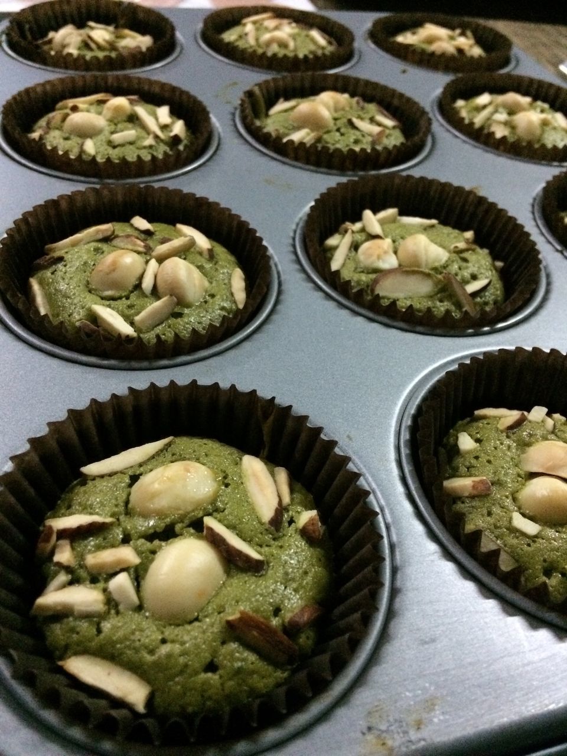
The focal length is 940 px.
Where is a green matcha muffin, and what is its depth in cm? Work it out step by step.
Location: (421, 253)
Edge pixels: (305, 223), (537, 282)
Span in pixels = √((537 − 305)² + (282 − 223)²) = 239 px
Actual span ≈ 6.3 cm
Distance from the camera = focal length × actual span / span in pixels = 940 × 6.3 / 239 = 24.8 cm
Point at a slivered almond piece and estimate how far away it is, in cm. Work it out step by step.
Location: (126, 458)
Edge pixels: (83, 474), (172, 439)
Span in pixels = √((172 − 83)² + (474 − 439)²) = 96 px
Actual span ≈ 2.0 cm
Distance from the camera = focal length × actual span / span in pixels = 940 × 2.0 / 96 = 19.6 cm
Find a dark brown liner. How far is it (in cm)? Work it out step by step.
Location: (427, 207)
Edge pixels: (312, 208), (538, 267)
Span in pixels = √((538 − 312)² + (267 − 208)²) = 234 px
Actual span ≈ 6.5 cm
Distance from the camera = focal length × actual span / span in pixels = 940 × 6.5 / 234 = 26.1 cm
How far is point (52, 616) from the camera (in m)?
0.18
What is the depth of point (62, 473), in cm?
19.5
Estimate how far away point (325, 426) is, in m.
0.20
